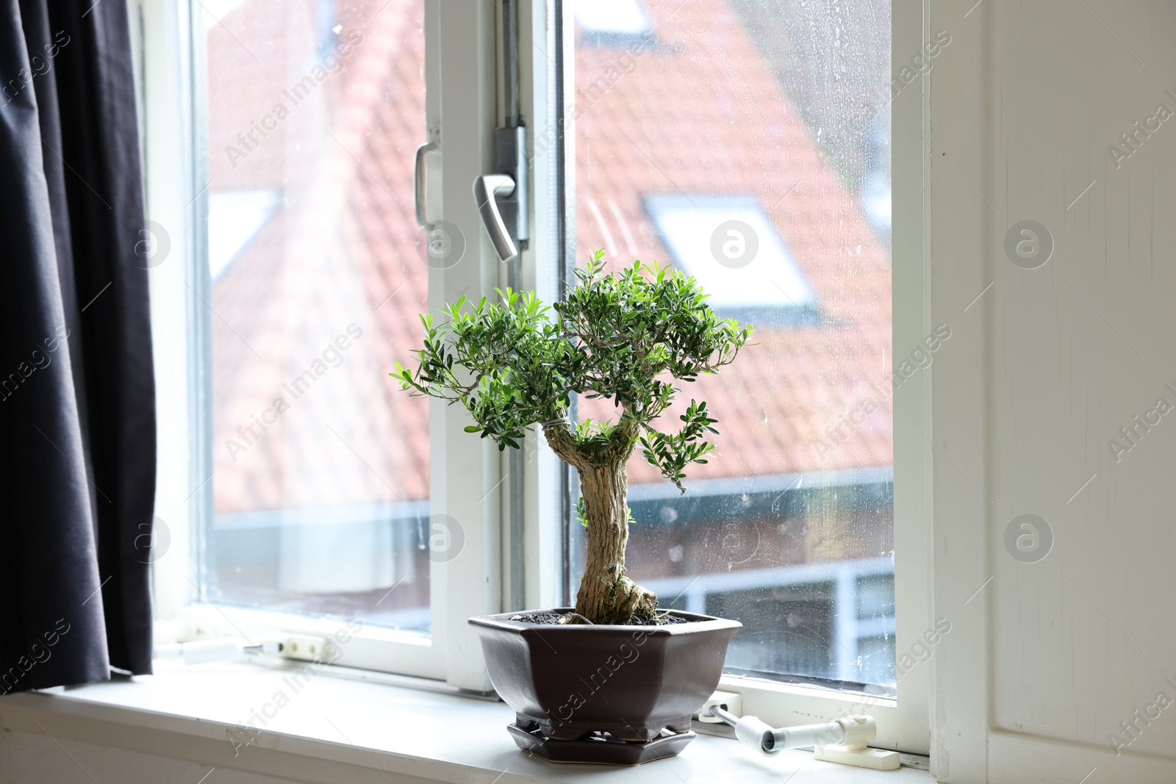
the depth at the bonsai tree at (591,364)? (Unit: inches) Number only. 43.9
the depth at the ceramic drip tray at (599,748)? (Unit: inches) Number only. 43.9
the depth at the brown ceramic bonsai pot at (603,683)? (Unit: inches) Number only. 42.9
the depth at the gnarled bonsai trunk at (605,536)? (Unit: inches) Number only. 45.0
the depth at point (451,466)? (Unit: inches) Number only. 53.4
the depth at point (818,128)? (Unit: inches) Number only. 47.3
